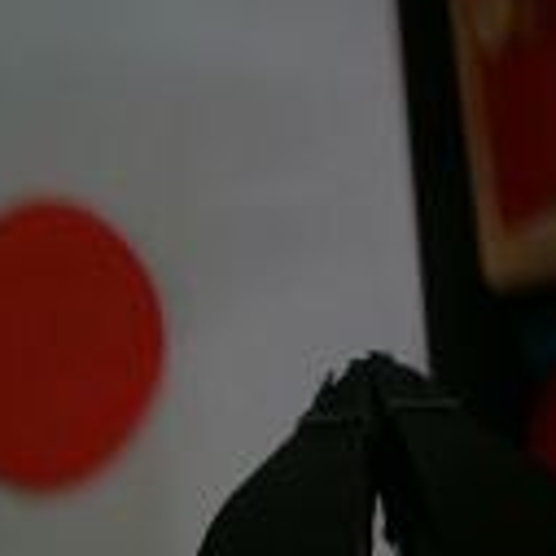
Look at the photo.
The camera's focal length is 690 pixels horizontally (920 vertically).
Operator: How far off is the dough seen at (54, 343) from whoever took this picture?
Robot: 0.268 metres
Operator: Can you tell if pixel (369, 282) is more than 0.4 metres away from the camera? Return a boolean.
Robot: false
Operator: What is the direct line distance between pixel (242, 194) and the dough seen at (54, 343)?
Robot: 0.085 metres
Operator: Please tell me the depth of pixel (142, 439) as seen from the camera.
Robot: 0.271 metres
Operator: I want to know how far pixel (80, 177) is from the camera.
Robot: 0.274 metres
Operator: Which one is more in the foreground, pixel (514, 527) or pixel (383, 207)?
Robot: pixel (514, 527)
